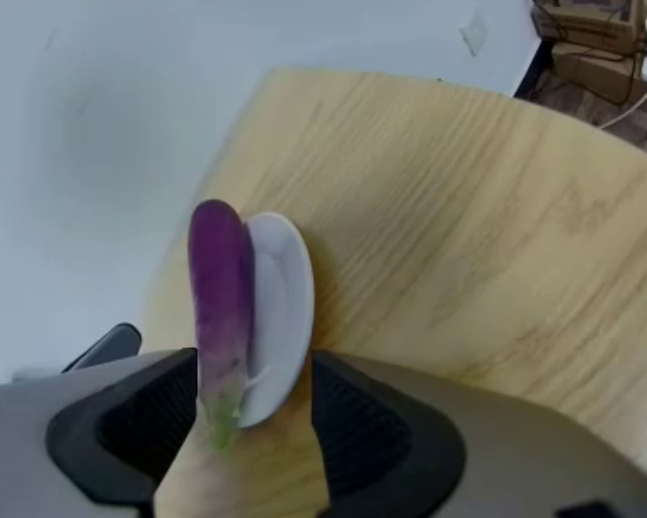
The segment joining the surface at (232, 79) and the surface at (297, 115) has a length of 193 millimeters.
In this photo, of the surface at (50, 363) and the surface at (435, 111), the one closer to the camera is the surface at (435, 111).
Comparing the surface at (297, 115) with the surface at (232, 79), the object at greater depth is the surface at (232, 79).
Of the pair the surface at (99, 200) and the surface at (143, 227), the one farther out is the surface at (143, 227).
The surface at (143, 227) lies at a distance from the surface at (174, 261) of about 97 millimeters.
The camera depth at the surface at (174, 261) is 397 millimeters.
